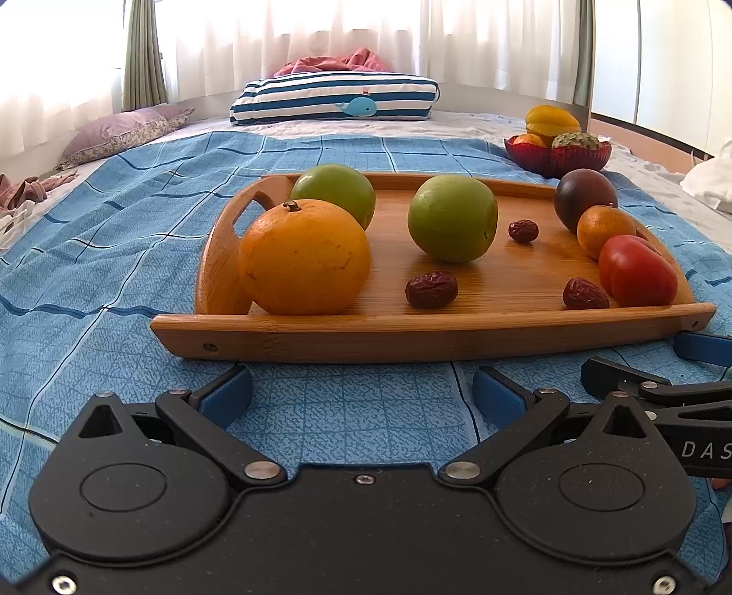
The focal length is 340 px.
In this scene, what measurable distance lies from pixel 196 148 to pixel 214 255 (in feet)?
1.505

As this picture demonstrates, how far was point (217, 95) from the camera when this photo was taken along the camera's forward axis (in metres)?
1.376

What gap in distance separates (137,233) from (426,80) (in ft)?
3.398

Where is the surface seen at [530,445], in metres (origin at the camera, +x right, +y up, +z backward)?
(0.038, -0.037, -0.067)

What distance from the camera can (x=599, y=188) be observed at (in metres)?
0.242

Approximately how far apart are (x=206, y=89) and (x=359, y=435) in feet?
5.861

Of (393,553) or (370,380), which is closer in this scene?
(393,553)

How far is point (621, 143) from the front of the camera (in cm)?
108.1

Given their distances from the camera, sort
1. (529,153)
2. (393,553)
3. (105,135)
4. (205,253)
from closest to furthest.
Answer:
(393,553) → (205,253) → (529,153) → (105,135)

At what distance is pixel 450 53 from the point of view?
4.336 feet

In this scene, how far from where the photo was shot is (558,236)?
0.888 ft

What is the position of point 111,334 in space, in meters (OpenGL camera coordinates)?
(-0.147, -0.027, -0.157)

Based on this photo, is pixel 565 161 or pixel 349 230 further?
pixel 565 161

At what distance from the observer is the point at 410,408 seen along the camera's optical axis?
13.5 centimetres

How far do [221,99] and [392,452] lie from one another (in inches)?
69.53

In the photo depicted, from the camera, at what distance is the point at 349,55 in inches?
51.30

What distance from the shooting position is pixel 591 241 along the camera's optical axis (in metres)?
0.224

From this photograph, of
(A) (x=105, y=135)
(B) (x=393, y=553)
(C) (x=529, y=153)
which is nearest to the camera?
(B) (x=393, y=553)

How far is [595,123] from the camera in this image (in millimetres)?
1236

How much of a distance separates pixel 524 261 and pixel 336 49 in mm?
1572

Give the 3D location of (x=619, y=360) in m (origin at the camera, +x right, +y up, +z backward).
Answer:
(0.146, -0.041, -0.153)

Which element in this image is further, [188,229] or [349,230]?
[188,229]

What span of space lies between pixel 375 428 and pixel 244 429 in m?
0.053
